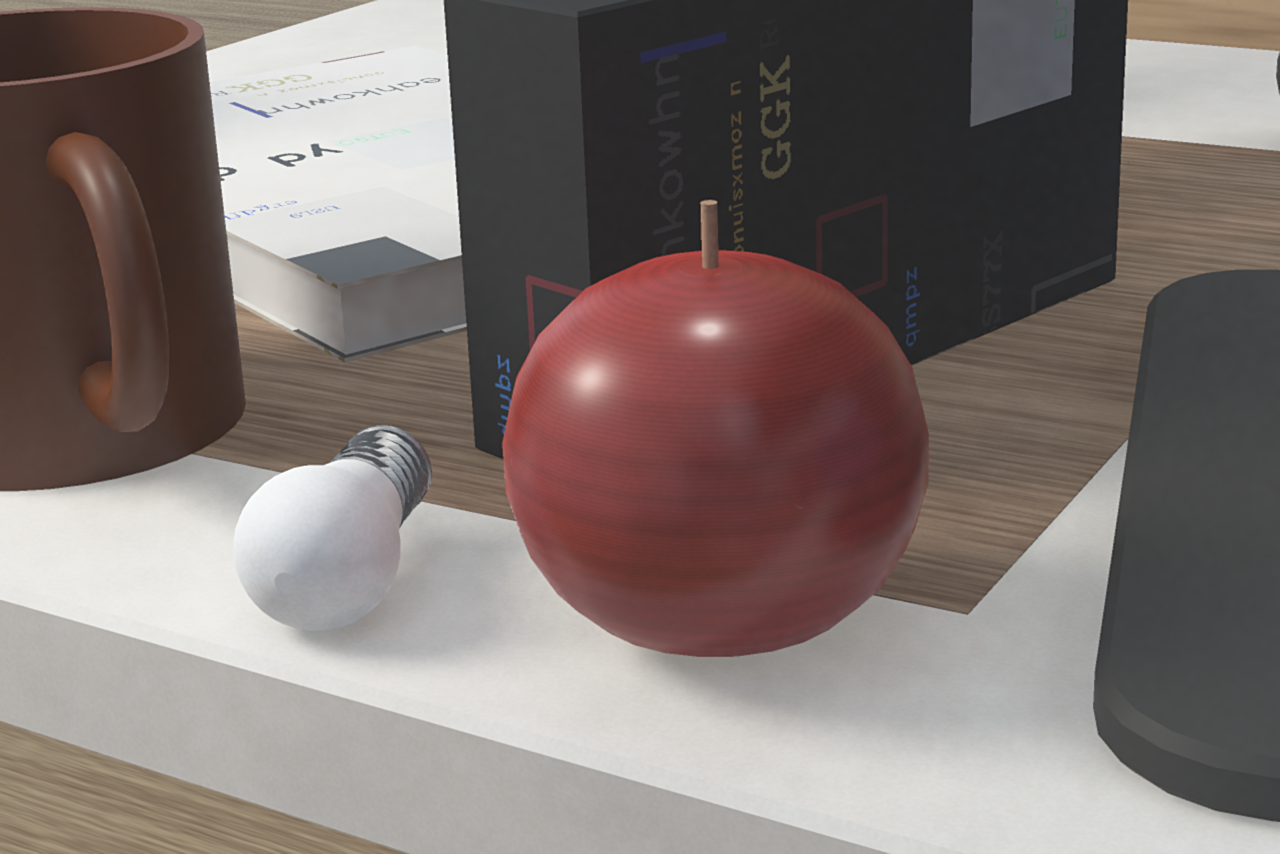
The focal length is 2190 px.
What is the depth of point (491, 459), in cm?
42.9
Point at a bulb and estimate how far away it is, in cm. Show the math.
Location: (331, 531)
Edges: (255, 494), (400, 548)
Apparent span = √((400 - 255)² + (548 - 494)²) = 155 px
Actual span ≈ 2.5 cm
Distance = focal length × actual span / apparent span = 2190 × 2.5 / 155 = 35.3 cm
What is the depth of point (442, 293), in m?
0.50
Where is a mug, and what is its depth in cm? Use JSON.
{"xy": [59, 259], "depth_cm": 40.8}
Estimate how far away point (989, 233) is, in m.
0.48
